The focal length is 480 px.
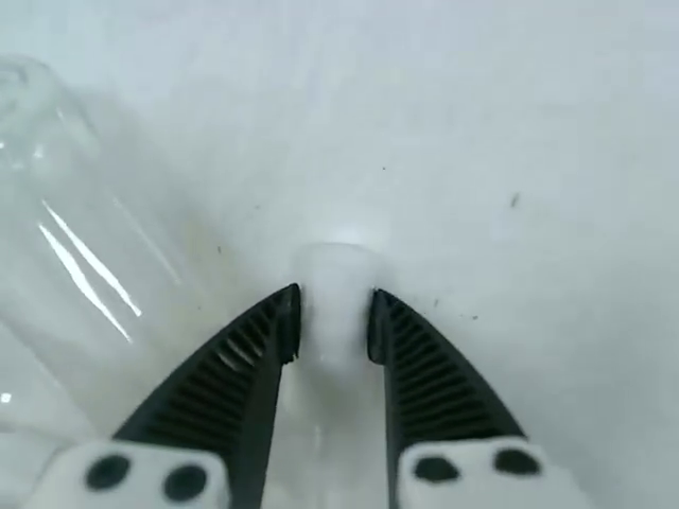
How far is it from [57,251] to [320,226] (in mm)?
81

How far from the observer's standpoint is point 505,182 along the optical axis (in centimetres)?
11.8

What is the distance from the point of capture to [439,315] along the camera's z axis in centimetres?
13.1

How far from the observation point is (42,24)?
124 millimetres

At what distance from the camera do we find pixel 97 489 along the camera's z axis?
0.069 metres

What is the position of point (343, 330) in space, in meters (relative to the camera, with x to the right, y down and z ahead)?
(-0.002, 0.022, 0.138)

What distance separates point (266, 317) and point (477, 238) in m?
0.057

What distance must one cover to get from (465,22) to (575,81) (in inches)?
1.12

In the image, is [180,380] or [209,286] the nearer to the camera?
[180,380]

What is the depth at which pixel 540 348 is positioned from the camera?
0.130 meters

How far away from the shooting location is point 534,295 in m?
0.126

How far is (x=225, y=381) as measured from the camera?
9.6 centimetres

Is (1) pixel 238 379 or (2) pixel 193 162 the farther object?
(2) pixel 193 162

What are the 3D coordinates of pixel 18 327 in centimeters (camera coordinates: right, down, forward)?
(-10.6, 2.3, 15.4)

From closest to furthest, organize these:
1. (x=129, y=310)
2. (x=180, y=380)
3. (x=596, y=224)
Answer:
(x=180, y=380), (x=596, y=224), (x=129, y=310)

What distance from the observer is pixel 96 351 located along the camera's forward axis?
0.152 m

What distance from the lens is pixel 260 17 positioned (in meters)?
0.116

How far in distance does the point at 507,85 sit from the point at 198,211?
86 mm

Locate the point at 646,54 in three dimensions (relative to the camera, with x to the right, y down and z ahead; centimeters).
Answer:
(6.6, -4.4, 10.6)

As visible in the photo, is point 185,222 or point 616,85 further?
point 185,222

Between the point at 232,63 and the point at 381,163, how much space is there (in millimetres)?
45

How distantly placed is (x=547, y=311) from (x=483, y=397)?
0.042 metres

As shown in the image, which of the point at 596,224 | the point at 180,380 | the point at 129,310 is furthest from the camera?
the point at 129,310
